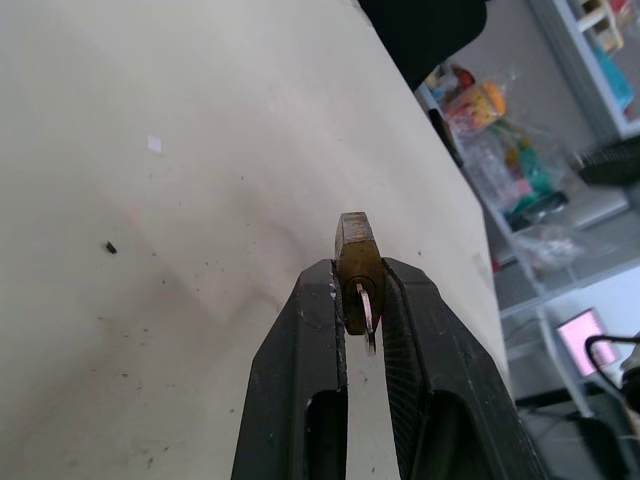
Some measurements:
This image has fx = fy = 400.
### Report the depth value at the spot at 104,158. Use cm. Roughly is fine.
11

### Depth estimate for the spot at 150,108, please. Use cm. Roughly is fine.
14

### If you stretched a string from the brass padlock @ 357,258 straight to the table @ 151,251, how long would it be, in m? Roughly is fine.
0.06

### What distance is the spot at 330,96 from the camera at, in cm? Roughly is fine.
29

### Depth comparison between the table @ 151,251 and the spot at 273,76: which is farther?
spot at 273,76

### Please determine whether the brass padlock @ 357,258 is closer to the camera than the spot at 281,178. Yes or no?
Yes

